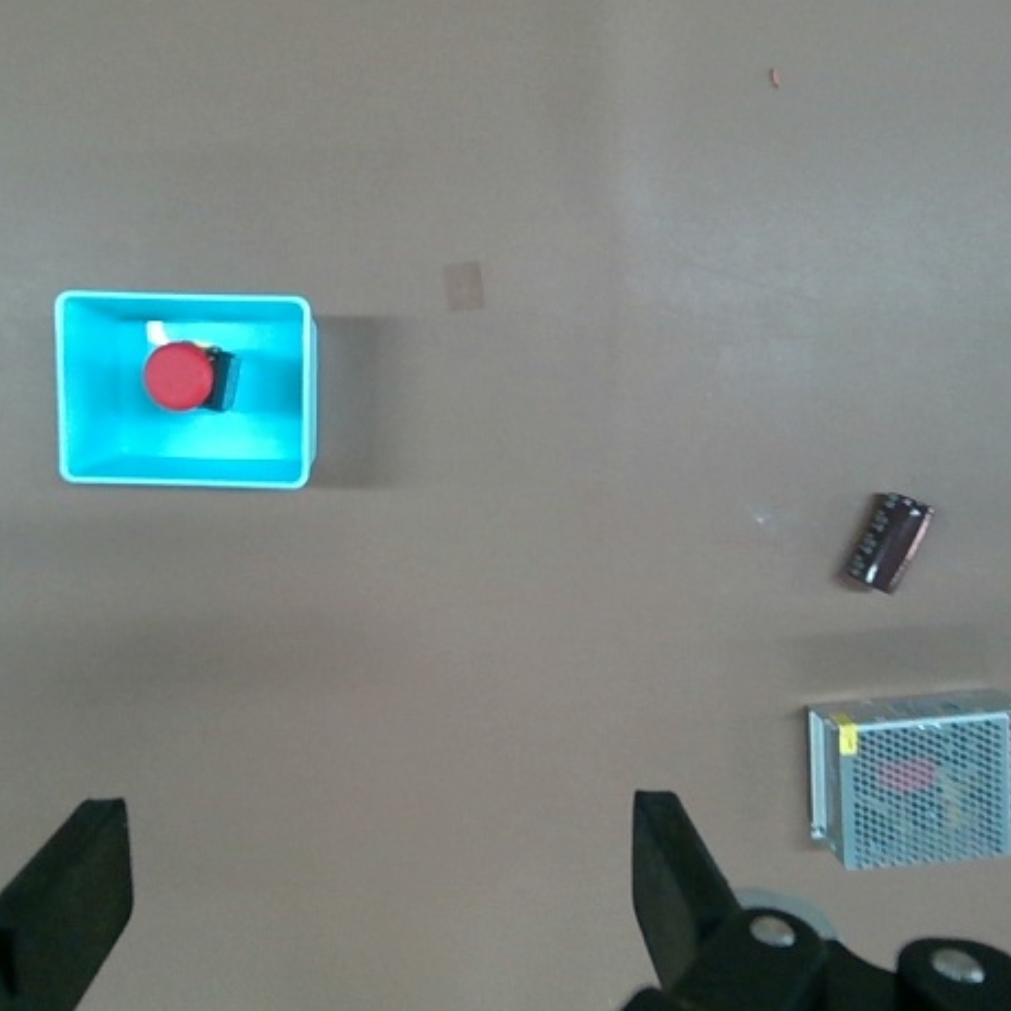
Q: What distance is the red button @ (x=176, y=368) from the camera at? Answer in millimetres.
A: Its depth is about 469 mm.
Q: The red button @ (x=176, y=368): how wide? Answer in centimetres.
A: About 4 cm, judging by the image.
